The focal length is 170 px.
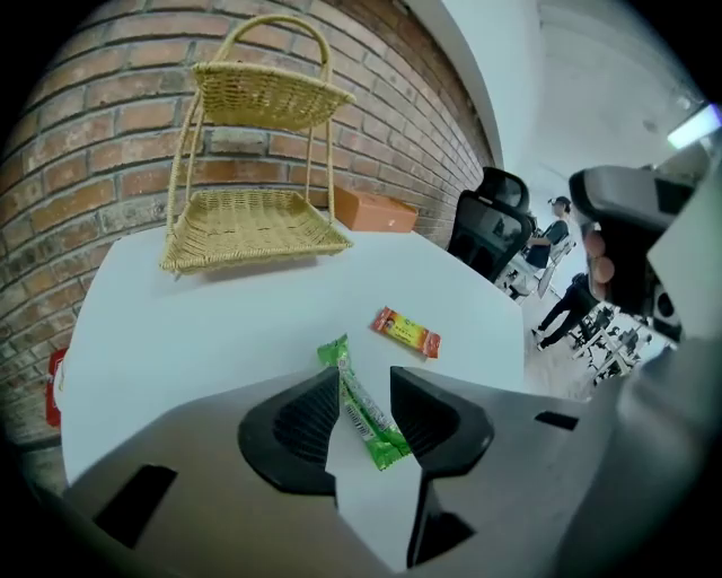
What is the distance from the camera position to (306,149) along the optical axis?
12.99 inches

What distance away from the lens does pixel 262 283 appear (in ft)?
0.637

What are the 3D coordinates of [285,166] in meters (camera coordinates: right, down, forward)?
(-0.181, -0.278, 0.327)

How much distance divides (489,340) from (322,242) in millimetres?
314

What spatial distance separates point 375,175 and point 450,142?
20.85 inches

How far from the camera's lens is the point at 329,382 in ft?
0.286

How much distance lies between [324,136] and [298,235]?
28.8cm

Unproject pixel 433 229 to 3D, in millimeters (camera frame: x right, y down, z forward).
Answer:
(498, -405, 1138)

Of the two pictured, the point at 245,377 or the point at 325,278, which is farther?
the point at 325,278

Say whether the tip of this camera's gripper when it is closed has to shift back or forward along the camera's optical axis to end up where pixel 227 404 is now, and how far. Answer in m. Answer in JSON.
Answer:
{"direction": "back", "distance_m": 0.061}

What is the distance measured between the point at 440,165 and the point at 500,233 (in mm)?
446

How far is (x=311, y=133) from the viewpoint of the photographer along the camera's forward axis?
217mm

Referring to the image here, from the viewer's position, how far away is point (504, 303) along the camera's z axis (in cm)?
36.9

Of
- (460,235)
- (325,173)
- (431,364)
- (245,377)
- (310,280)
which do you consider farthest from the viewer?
(460,235)

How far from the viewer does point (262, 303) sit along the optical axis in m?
0.173

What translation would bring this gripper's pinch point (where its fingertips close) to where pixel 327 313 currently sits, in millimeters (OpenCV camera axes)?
(-50, -22, 82)

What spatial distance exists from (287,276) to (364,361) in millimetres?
150

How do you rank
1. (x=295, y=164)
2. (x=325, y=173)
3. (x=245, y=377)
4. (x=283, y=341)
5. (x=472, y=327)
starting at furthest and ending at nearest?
(x=325, y=173), (x=295, y=164), (x=472, y=327), (x=283, y=341), (x=245, y=377)

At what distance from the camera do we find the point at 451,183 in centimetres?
89.7

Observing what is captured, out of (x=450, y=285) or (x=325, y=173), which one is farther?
(x=325, y=173)

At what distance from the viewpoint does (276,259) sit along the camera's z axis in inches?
7.23

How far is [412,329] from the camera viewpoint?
0.201 metres

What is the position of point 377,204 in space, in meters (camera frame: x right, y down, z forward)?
(0.035, -0.218, 0.429)

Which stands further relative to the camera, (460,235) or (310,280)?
(460,235)

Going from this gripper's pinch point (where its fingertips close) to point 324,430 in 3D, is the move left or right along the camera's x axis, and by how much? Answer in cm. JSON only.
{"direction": "left", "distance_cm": 3.0}

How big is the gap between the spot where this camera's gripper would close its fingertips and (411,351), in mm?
89

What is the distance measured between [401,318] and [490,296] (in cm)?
31.0
